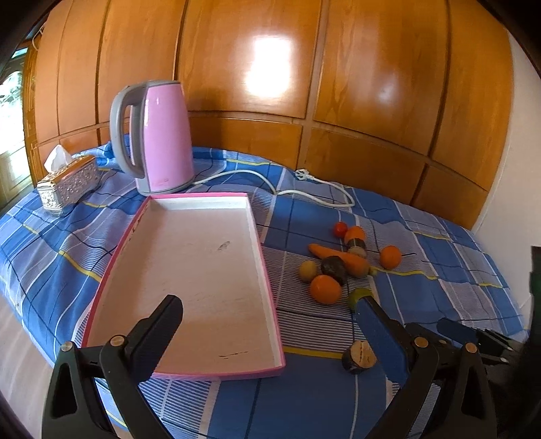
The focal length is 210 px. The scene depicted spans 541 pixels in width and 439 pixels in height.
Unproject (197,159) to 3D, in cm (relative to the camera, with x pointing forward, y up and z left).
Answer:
(53.4, 21.3, 19.9)

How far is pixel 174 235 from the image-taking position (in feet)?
0.955

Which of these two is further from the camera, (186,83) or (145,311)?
(186,83)

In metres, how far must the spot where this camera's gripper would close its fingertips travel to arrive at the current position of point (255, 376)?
0.081

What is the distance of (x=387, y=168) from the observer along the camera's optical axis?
501 millimetres

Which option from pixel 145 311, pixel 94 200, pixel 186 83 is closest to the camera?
pixel 145 311

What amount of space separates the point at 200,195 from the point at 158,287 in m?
0.187

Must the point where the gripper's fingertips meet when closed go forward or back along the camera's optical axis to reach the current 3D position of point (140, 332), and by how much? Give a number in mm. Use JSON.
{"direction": "back", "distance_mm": 62}

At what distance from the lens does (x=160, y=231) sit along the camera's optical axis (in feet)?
0.963

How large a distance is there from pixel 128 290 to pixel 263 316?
162 mm

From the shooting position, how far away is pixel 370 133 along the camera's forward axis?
17.84 inches

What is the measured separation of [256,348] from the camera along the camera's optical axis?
17.5 cm

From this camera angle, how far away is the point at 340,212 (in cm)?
39.5

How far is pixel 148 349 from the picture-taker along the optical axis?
0.218 ft

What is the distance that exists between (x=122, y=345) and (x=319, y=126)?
0.564m

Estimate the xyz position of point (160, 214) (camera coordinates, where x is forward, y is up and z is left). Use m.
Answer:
(0.328, 0.035, 0.189)

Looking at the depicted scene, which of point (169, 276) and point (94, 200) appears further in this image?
point (94, 200)

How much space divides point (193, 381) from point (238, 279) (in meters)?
0.132

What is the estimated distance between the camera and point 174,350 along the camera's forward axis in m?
0.159

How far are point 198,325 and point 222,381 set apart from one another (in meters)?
0.064

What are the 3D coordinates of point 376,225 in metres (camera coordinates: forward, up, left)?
(0.388, 0.019, -0.222)

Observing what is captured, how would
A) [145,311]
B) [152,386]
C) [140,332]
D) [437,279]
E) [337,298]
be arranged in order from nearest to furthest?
1. [140,332]
2. [152,386]
3. [145,311]
4. [337,298]
5. [437,279]

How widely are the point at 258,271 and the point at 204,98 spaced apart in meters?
0.492

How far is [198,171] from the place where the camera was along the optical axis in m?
0.498

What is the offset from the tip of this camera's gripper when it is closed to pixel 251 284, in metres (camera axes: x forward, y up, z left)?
(0.108, -0.024, 0.020)

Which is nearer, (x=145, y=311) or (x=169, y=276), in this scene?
(x=145, y=311)

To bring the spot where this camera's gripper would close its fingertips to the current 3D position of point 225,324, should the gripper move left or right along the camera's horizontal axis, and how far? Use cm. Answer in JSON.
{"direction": "left", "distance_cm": 4.3}
